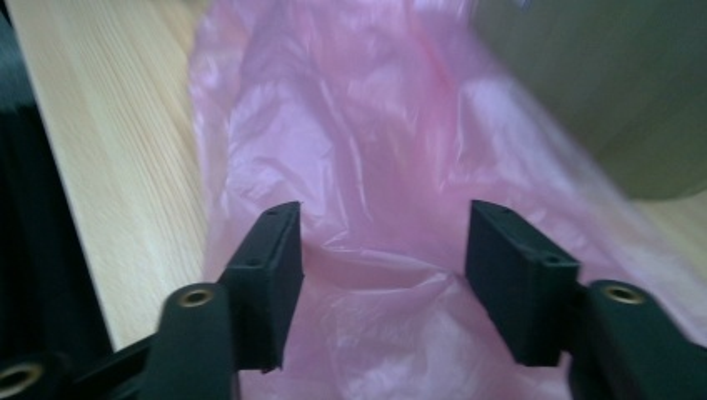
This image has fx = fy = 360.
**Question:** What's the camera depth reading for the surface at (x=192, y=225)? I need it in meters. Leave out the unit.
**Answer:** 0.162

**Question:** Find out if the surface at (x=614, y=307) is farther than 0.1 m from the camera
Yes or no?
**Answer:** No.

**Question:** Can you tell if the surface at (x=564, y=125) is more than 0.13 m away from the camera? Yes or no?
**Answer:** Yes.

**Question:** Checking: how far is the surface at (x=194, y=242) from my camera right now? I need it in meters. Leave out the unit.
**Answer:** 0.157

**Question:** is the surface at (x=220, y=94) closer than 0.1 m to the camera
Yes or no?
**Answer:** No.

